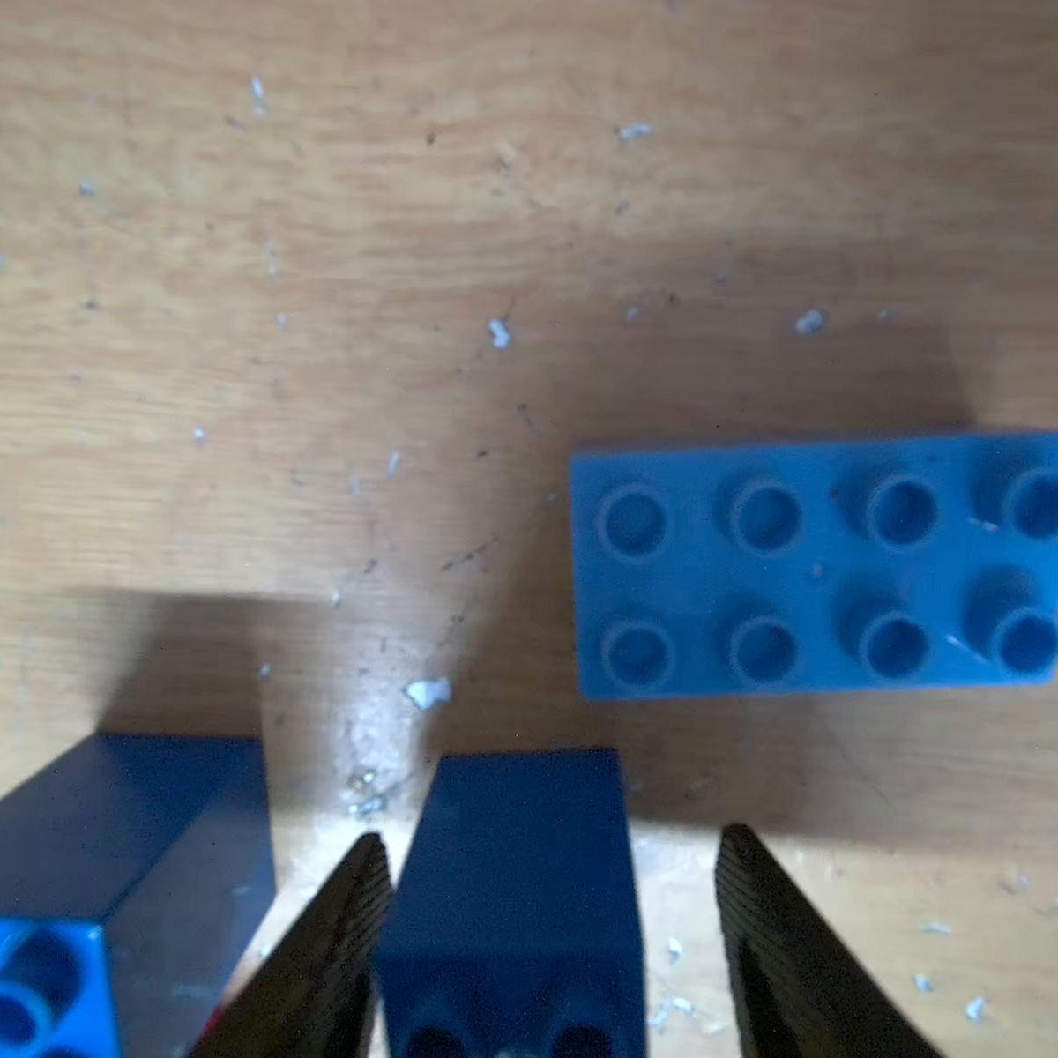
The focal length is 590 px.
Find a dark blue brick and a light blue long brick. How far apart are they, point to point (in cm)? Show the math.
Dark blue brick: pixel (516, 898), depth ≈ 7.2 cm
Light blue long brick: pixel (822, 563), depth ≈ 7.7 cm
Gap in the image plane ≈ 5.5 cm
Depth gap = 7.7 - 7.2 = 0.5 cm
Distance = sqrt(gap in the image plane^2 + depth gap^2) = sqrt(5.5^2 + 0.5^2) = 5.5 cm
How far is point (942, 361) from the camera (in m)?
0.088
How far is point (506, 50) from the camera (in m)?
0.083
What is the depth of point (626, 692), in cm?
7.8
